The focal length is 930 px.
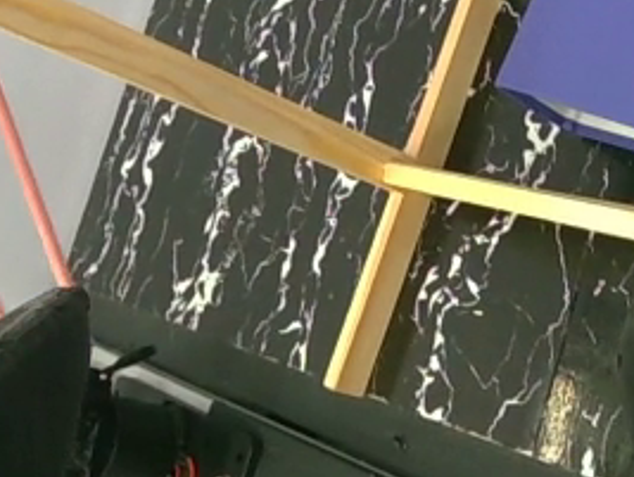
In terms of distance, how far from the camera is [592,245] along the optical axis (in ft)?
1.570

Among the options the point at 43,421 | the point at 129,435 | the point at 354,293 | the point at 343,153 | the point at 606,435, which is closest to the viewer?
the point at 43,421

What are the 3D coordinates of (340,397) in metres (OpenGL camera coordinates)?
(0.016, -0.101, -0.599)

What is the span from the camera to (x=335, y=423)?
59.6cm

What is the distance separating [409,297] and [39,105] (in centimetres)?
51.0

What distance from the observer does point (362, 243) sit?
0.613 meters

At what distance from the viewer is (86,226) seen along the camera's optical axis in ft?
3.048

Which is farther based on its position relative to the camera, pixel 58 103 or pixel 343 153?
pixel 58 103

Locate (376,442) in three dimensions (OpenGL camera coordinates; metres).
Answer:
(0.036, -0.123, -0.571)

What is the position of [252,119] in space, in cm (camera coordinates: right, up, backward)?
(-3.3, 6.2, -48.3)

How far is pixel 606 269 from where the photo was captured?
468 millimetres

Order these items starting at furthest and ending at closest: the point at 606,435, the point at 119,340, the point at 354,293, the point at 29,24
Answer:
the point at 119,340
the point at 354,293
the point at 606,435
the point at 29,24

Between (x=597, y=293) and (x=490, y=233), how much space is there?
82 mm

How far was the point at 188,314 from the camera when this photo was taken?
0.747m

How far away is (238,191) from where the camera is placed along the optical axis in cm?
74.1

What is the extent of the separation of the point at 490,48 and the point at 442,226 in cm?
11.6

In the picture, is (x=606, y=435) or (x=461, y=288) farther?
(x=461, y=288)

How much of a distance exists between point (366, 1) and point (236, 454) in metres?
0.338

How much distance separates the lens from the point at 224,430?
0.655 metres

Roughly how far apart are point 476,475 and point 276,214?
0.871 ft

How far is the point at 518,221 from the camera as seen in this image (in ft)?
1.705

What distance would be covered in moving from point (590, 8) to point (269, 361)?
1.127ft
